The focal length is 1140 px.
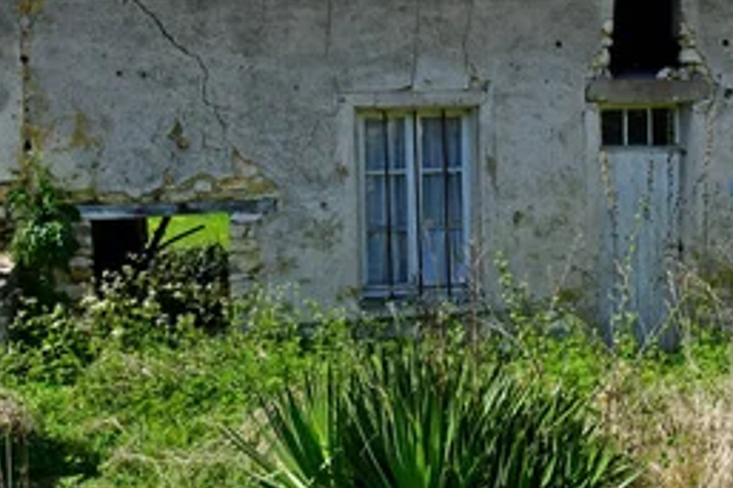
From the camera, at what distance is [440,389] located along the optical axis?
5.62 m

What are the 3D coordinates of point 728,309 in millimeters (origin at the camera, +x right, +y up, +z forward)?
(3409, -627, 10462)

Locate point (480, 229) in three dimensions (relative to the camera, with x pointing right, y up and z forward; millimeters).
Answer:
(1035, 130, 10285)

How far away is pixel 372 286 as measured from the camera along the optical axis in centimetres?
1040

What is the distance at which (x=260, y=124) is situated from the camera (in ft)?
33.0

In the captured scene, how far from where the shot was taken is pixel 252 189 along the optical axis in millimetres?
10133

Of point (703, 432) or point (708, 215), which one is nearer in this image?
point (703, 432)

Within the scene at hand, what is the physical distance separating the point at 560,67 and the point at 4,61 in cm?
472

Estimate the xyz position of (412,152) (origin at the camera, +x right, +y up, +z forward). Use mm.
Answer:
(418, 827, 10312)

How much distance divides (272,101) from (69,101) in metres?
1.65

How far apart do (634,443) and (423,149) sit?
4530 mm

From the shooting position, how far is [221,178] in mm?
10102

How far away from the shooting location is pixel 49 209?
9.93 m

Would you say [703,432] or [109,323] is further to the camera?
[109,323]

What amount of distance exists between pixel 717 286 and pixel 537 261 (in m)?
1.77

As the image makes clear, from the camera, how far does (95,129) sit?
998cm

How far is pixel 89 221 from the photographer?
10.1m

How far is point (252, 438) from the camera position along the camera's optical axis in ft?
23.5

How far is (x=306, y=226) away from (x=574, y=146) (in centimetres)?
252

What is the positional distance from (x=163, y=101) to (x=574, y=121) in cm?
361
